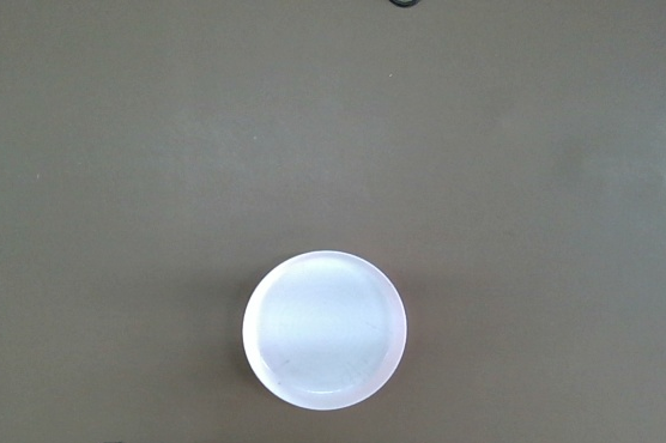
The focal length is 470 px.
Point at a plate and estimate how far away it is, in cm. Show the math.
Pixel: (324, 320)
Endpoints: (267, 387), (381, 273)
Size in pixels = √((381 − 267)² + (387 − 273)²) = 161 px
Actual size ≈ 18.4 cm
Distance = focal length × actual size ÷ size in pixels = 470 × 18.4 ÷ 161 = 53.7 cm
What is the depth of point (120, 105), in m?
0.49
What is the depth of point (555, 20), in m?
0.48
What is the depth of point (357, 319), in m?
0.53
